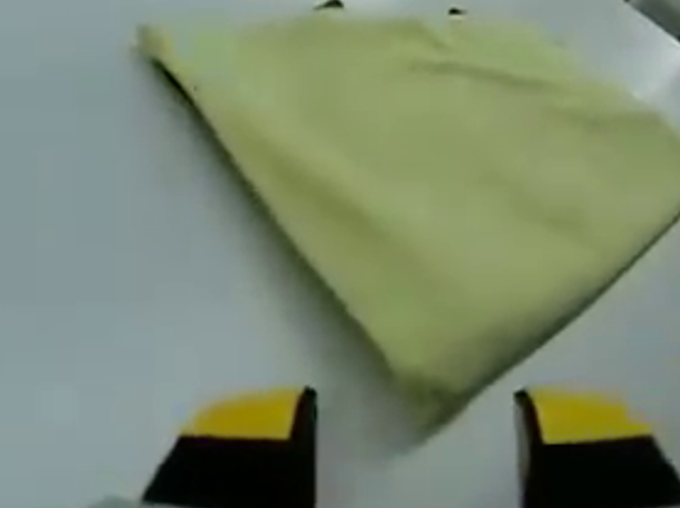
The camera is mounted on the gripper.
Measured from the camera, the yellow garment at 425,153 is 228 millimeters away.
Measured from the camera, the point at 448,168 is 228 millimeters away.
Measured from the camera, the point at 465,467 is 140 millimeters away.
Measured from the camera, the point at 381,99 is 245 millimeters away.
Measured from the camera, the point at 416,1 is 370 millimeters away.
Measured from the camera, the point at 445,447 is 143 millimeters away.
